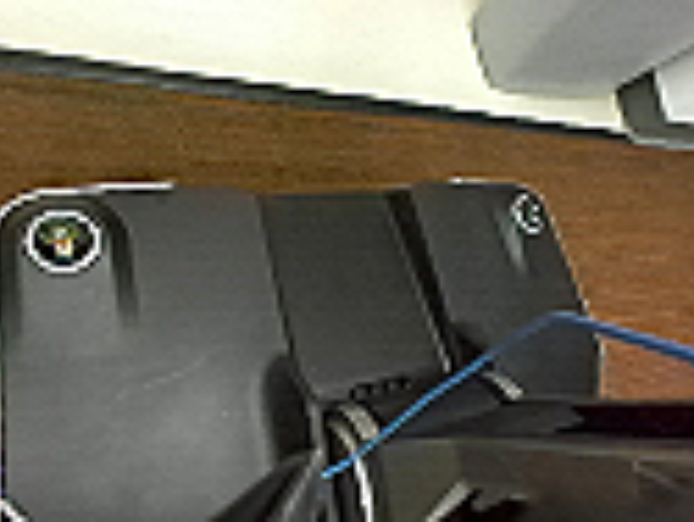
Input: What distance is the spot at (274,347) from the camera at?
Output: about 0.483 metres
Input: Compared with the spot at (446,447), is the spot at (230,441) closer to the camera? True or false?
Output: false
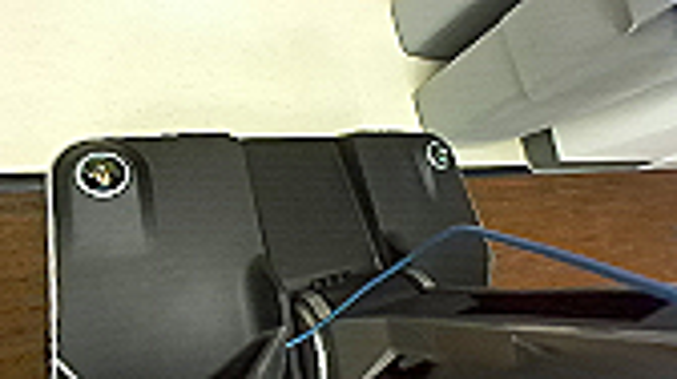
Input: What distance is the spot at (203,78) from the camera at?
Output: about 0.823 metres
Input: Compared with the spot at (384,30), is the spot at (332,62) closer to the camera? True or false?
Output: true
